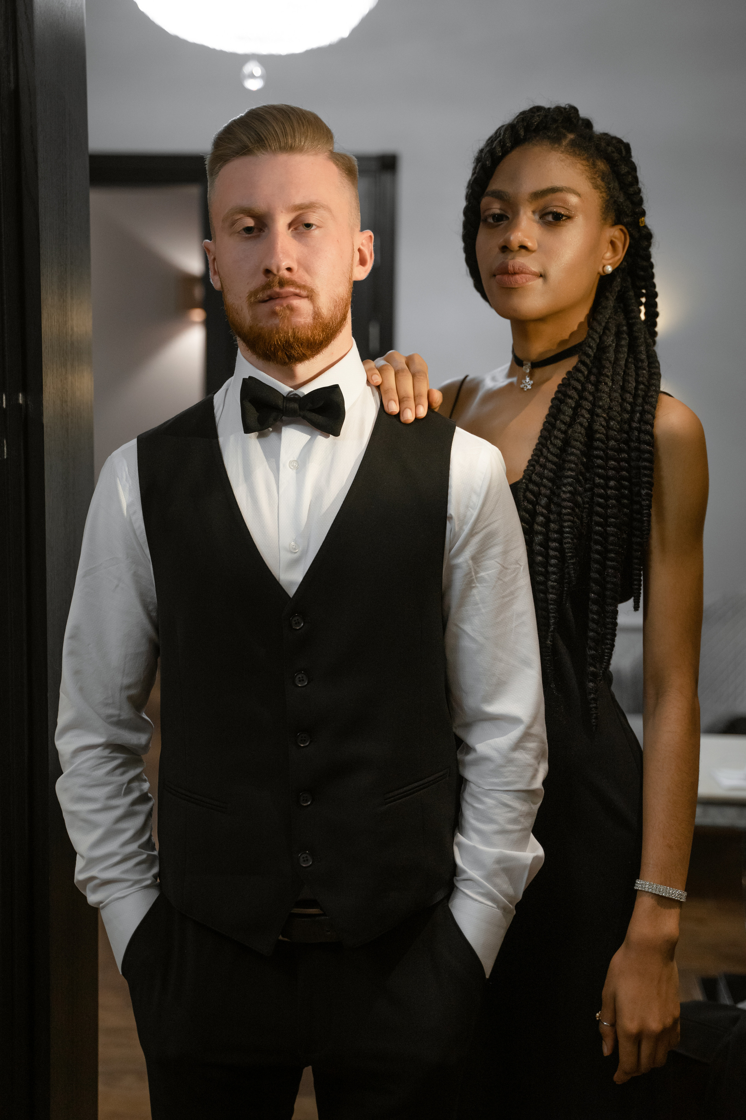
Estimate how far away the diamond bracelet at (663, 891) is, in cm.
184.0
